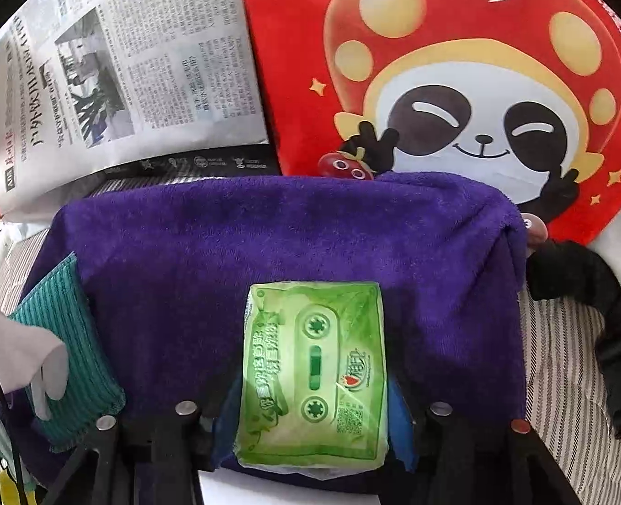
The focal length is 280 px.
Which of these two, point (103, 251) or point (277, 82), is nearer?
point (277, 82)

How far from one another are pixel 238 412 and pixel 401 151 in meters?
0.14

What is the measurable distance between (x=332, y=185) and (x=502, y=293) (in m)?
0.10

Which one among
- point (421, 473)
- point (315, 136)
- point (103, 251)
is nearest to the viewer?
point (421, 473)

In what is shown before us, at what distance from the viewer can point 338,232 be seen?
15.1 centimetres

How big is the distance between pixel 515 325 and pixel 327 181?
0.12 m

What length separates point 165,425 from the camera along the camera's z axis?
2.42 inches

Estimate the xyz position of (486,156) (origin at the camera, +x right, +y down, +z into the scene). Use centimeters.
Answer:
(8.7, -5.0, 11.4)

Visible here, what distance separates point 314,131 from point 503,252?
114 mm

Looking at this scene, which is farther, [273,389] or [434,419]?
[273,389]

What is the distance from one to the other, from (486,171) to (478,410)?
11.5 cm

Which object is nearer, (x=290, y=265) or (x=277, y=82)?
(x=277, y=82)

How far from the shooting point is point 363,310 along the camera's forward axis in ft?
0.35

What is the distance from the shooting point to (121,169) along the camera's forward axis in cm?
22.7

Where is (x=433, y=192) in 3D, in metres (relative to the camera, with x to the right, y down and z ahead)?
(0.062, -0.031, 0.131)

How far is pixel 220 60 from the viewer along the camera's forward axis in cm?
11.6

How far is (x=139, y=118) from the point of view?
0.15 meters

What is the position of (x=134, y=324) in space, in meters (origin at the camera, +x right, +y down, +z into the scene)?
(-0.111, 0.042, 0.147)

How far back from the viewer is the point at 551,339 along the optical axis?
0.391 ft

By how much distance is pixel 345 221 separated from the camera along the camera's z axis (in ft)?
0.49

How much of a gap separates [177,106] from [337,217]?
11.8 cm

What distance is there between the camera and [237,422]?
0.08 meters

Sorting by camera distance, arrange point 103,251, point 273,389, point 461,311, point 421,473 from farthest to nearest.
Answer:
1. point 103,251
2. point 461,311
3. point 273,389
4. point 421,473
